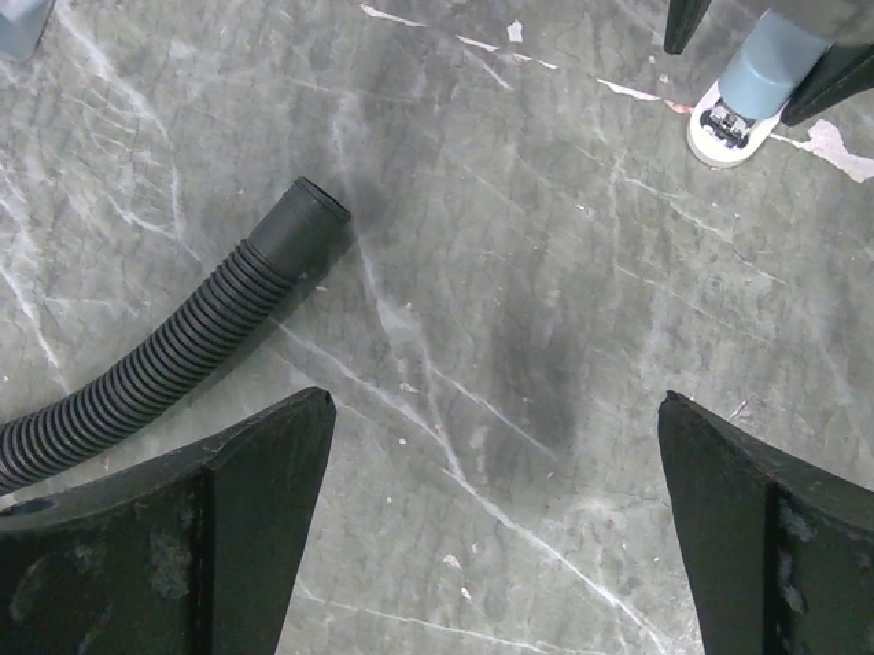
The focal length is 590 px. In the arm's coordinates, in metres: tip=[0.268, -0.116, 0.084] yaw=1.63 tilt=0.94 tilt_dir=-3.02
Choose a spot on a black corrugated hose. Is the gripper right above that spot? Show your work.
Black corrugated hose: at (3, 459)
Where the gripper would land: (518, 385)
Offset right in the image ≈ -0.185 m
Offset up in the image ≈ -0.027 m
Image right, in the arm's axes = (cos(yaw), sin(yaw)) = (cos(1.63), sin(1.63)) = (-0.059, 0.998)
Image up, in the arm's axes = (-sin(yaw), cos(yaw)) = (-0.998, -0.059)
Move = offset right × image right + offset up × image up = -0.185 × (-0.059, 0.998) + (-0.027) × (-0.998, -0.059) = (0.038, -0.183) m
Goal = tip + move = (0.268, -0.116) + (0.038, -0.183) = (0.306, -0.299) m
Length of the move = √(0.038² + (-0.183)²) = 0.187 m
Lined up (within 0.02 m)? 0.187 ≥ 0.02, so no
